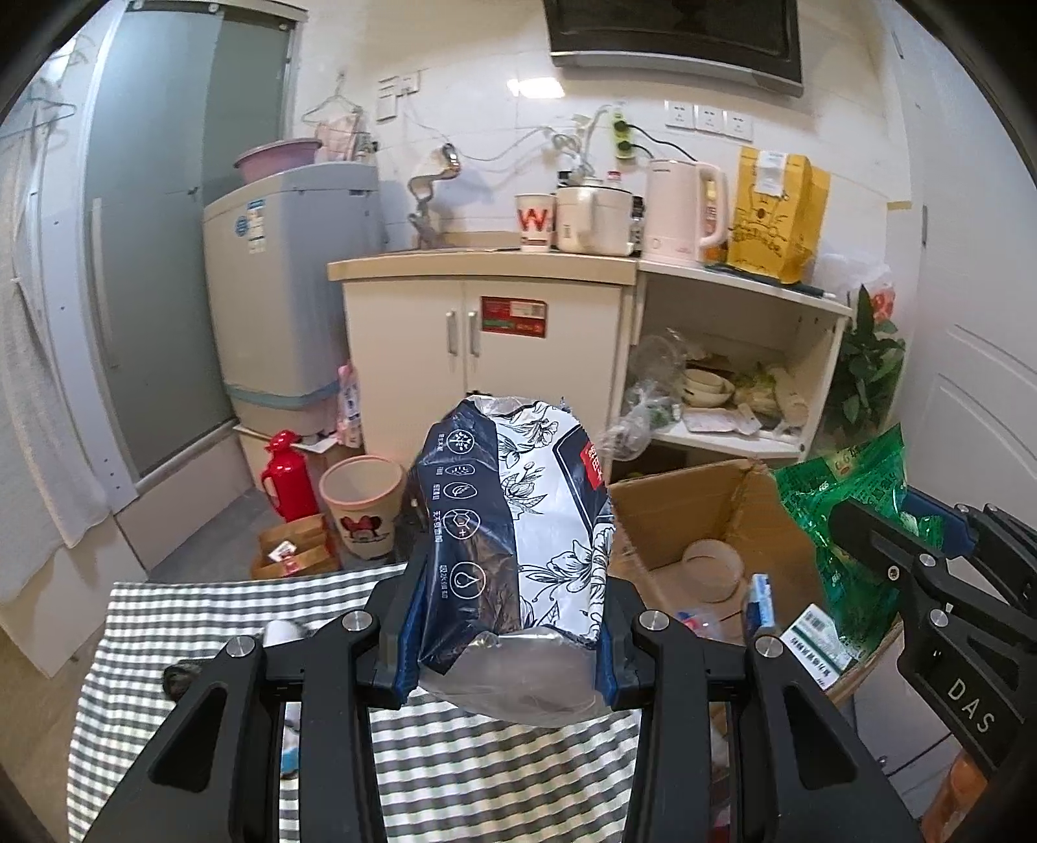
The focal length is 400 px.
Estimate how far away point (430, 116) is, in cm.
97.1
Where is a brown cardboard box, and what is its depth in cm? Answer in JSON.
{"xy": [729, 502], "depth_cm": 43.4}
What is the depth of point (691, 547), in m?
0.451
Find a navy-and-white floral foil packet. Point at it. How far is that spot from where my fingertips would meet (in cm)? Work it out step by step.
Where the fingertips would meet: at (502, 549), depth: about 13.1 cm
Navy-and-white floral foil packet: at (509, 472), depth: about 12.4 cm
Forward = object depth - fingertip depth = 12.4 - 13.1 = -0.7 cm
Right of the fingertips: about 0.2 cm
Down from the fingertips: about -2.6 cm
Distance = sqrt(forward^2 + right^2 + down^2) = sqrt((-0.7)^2 + 0.2^2 + (-2.6)^2) = 2.7 cm
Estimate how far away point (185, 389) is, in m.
1.015
